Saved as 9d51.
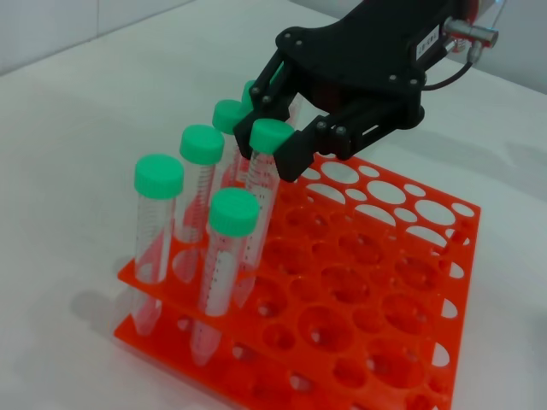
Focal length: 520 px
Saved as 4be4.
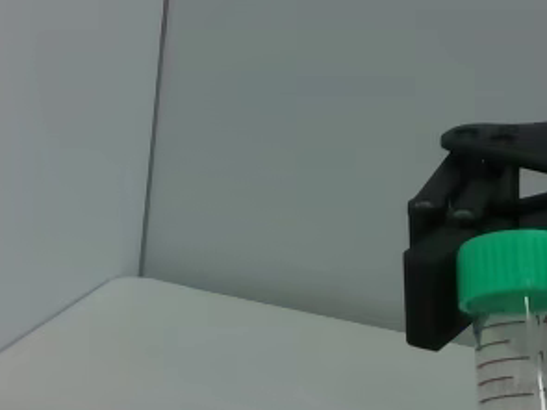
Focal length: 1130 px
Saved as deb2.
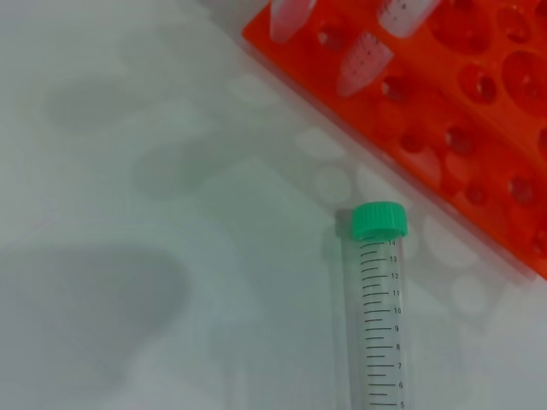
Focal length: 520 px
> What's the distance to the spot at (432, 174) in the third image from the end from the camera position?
approximately 51.5 centimeters
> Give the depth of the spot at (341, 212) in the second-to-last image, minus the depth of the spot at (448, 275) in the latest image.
61.3 centimeters
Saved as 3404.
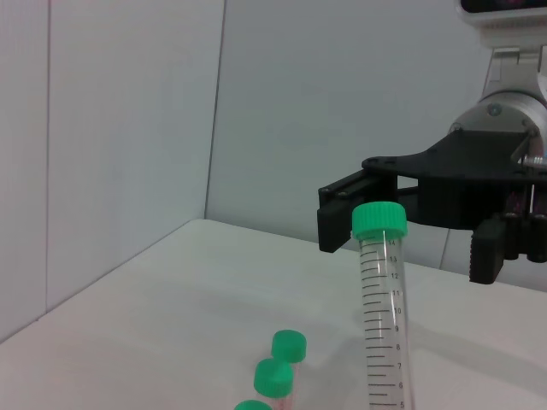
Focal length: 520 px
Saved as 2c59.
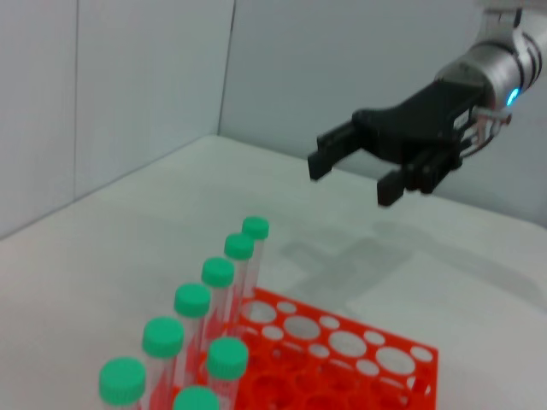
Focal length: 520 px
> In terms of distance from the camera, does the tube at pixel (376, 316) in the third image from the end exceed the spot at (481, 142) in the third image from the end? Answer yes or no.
no
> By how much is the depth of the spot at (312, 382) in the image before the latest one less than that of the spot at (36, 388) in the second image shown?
17.6 centimeters
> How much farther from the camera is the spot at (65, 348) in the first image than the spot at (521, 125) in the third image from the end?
9.4 centimeters
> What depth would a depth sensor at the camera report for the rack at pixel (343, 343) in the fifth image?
approximately 47.5 centimeters
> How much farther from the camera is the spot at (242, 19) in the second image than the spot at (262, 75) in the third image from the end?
59.5 centimeters
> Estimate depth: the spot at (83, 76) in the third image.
approximately 19.0 centimeters
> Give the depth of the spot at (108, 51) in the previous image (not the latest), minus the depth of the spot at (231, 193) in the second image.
-33.1 centimeters
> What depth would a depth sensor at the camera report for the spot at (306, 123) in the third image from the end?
approximately 21.3 centimeters
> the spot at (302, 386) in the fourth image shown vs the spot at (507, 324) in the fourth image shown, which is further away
the spot at (507, 324) in the fourth image shown
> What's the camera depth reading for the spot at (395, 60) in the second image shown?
approximately 78.5 centimeters
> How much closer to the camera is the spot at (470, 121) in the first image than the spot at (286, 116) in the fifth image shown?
26.9 centimeters
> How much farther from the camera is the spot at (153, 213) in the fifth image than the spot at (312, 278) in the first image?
35.8 centimeters
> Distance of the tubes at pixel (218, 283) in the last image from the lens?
approximately 33.3 centimeters
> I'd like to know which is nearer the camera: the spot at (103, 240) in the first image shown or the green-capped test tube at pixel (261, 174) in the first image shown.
the green-capped test tube at pixel (261, 174) in the first image shown
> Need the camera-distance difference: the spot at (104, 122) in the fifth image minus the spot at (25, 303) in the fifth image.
approximately 17.9 centimeters
